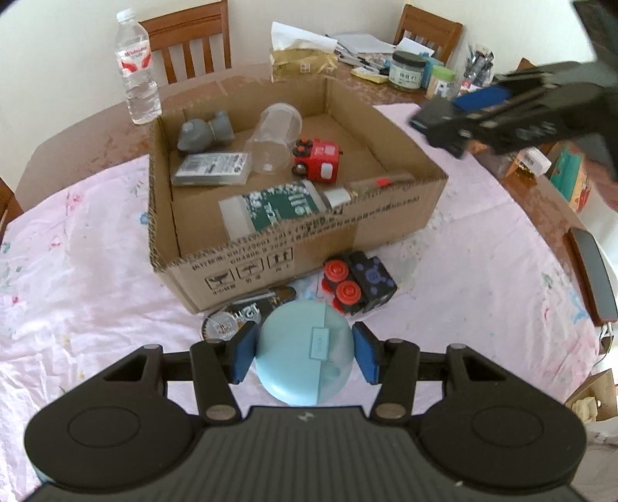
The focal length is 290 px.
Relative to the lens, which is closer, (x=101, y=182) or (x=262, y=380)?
(x=262, y=380)

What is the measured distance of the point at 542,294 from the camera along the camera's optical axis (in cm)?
25.1

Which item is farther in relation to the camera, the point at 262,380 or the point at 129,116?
the point at 129,116

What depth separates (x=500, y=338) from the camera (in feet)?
0.740

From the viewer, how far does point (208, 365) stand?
0.083 meters

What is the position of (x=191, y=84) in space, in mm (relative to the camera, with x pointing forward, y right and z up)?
(502, -247, 378)

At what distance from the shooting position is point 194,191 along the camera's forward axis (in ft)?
0.961

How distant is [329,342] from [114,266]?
0.243 metres

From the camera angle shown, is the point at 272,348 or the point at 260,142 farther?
the point at 260,142

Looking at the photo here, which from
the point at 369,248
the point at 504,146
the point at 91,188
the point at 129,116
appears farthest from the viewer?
the point at 129,116

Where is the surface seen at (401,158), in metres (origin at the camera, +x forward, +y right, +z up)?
(0.281, 0.102, 0.108)

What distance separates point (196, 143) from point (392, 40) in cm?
155.4

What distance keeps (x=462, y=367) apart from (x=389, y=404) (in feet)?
0.105

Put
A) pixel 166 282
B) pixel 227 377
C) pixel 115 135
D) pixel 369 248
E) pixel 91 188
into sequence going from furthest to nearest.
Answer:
1. pixel 115 135
2. pixel 91 188
3. pixel 369 248
4. pixel 166 282
5. pixel 227 377

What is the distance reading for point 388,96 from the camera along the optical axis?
480 millimetres

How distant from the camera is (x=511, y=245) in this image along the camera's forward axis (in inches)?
11.36

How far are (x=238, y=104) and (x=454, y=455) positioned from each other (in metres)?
0.398

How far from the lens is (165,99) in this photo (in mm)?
465

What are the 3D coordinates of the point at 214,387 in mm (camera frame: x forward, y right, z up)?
(71, -25, -35)

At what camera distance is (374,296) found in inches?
8.65

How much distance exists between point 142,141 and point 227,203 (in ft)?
0.950

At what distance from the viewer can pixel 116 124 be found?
42.2 centimetres

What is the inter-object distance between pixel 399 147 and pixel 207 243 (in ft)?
0.717
